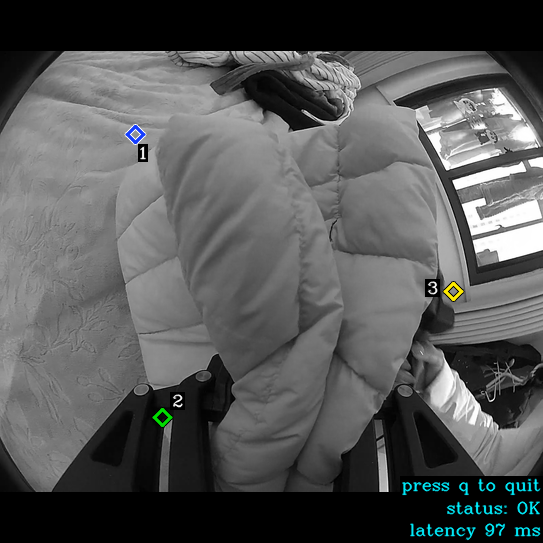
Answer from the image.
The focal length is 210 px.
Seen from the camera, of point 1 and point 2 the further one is point 1.
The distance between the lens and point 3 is 88 cm.
